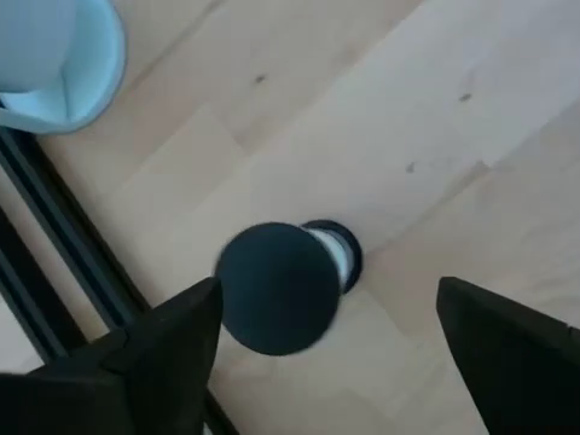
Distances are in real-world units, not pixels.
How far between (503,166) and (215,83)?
0.555ft

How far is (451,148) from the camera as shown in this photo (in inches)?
8.12

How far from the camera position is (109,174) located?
0.26m

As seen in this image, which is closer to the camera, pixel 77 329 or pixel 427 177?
pixel 427 177

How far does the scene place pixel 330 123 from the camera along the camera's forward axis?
0.22 m

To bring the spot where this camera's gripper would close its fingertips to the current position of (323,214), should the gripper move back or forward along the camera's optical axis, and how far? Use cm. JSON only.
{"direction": "forward", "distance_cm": 11.4}

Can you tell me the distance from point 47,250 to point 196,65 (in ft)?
0.53

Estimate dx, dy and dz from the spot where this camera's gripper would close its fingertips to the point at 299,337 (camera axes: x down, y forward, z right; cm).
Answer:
(1.9, 1.7, -0.8)

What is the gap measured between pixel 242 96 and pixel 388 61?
3.39 inches

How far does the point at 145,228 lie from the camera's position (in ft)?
0.83

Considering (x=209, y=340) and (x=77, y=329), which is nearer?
(x=209, y=340)

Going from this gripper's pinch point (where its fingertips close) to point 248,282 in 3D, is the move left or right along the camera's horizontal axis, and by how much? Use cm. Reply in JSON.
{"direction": "left", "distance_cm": 2.5}

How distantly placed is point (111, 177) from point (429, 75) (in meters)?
0.20

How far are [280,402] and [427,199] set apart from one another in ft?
0.48

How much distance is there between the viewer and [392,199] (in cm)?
21.4

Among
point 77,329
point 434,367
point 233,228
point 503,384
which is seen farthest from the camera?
point 77,329

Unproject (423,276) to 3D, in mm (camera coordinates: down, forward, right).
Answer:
(32, 210, 72)

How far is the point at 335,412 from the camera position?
0.22m

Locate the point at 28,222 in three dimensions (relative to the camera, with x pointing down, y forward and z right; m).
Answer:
(0.004, 0.270, -0.182)

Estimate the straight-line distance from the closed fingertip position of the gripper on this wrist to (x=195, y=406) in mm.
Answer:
45

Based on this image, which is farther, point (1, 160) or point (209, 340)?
point (1, 160)

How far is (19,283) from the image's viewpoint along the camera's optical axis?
0.832 ft

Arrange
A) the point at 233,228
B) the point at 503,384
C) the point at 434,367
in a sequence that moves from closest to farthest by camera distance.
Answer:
the point at 503,384 → the point at 434,367 → the point at 233,228

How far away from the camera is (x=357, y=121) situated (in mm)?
218

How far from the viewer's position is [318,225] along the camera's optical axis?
22.1 centimetres

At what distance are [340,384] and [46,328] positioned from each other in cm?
18.8

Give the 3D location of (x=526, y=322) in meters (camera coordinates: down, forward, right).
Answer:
(0.020, 0.076, 0.046)
